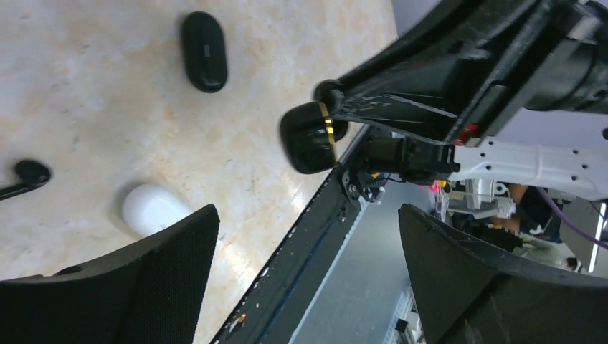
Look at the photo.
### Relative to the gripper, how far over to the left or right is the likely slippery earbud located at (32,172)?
Something like 170 mm left.

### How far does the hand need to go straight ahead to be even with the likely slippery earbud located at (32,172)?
Still 39 mm.

